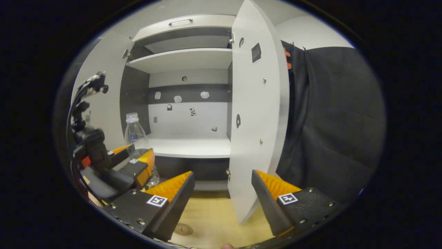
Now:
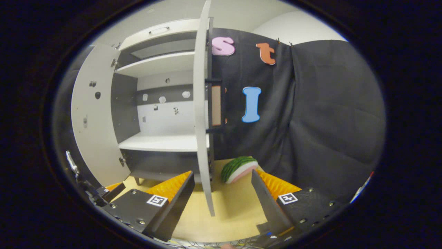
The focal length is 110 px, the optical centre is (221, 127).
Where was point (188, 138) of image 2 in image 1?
[204, 143]
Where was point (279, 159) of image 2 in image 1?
[290, 164]
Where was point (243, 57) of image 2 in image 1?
hidden
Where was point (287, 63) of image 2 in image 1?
[302, 68]
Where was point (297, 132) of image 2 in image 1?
[309, 137]
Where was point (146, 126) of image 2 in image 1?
[158, 127]
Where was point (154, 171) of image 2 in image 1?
[166, 176]
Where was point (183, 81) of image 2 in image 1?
[202, 80]
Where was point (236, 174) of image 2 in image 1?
hidden
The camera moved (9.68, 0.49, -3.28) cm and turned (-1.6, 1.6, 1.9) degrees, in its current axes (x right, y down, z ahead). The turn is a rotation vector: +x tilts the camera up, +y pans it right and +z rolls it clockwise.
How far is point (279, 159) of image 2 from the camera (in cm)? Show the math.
In image 1: (290, 164)
Lens distortion: too large to triangulate
Depth by eye ≈ 93.6 cm
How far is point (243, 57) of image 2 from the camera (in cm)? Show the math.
In image 1: hidden, so can't triangulate
Depth by eye ≈ 65.0 cm
